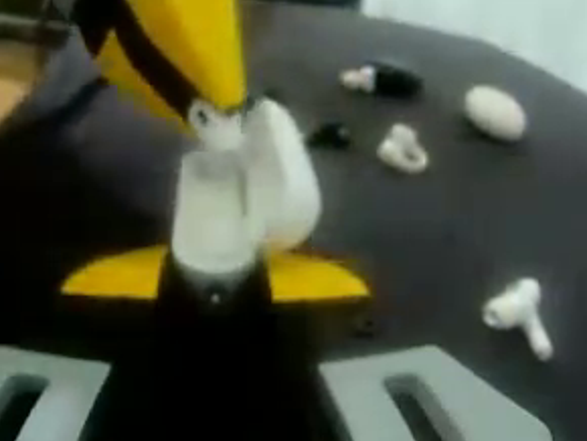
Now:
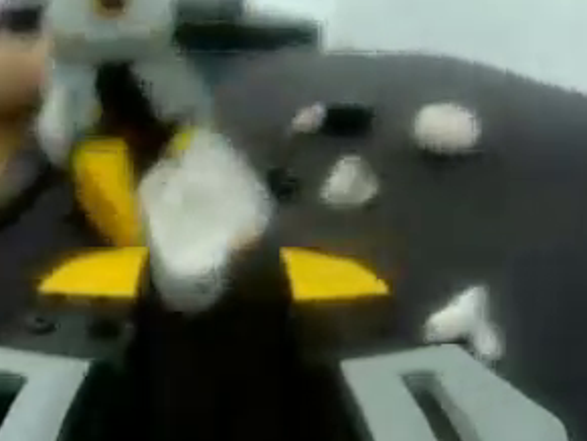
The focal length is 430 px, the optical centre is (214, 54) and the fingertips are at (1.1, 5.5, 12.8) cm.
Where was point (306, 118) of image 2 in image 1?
[355, 78]
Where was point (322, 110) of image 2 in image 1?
[371, 73]
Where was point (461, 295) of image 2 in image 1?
[517, 284]
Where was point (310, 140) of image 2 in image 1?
[360, 100]
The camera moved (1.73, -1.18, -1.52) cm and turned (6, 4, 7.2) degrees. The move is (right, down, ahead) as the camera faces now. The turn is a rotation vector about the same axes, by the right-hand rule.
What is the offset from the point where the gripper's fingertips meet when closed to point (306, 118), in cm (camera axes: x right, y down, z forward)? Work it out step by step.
Match in image 1: (355, 78)
Lens distortion: too large to triangulate
Depth ≈ 35.7 cm
Right of the camera ≈ 7.8 cm
Down from the camera ≈ 5.4 cm
From the fingertips = (right, down, depth) − fingertips = (7.8, 5.4, 35.7) − (1.1, 5.5, 12.8) = (6.7, -0.1, 22.9) cm
Would the fingertips close on that exact spot? no
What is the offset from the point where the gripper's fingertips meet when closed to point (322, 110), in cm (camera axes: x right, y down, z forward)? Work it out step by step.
Match in image 1: (371, 73)
Lens distortion: too large to triangulate
Depth ≈ 35.8 cm
Right of the camera ≈ 9.3 cm
Down from the camera ≈ 4.8 cm
From the fingertips = (right, down, depth) − fingertips = (9.3, 4.8, 35.8) − (1.1, 5.5, 12.8) = (8.2, -0.7, 23.0) cm
Would the fingertips close on that exact spot? no
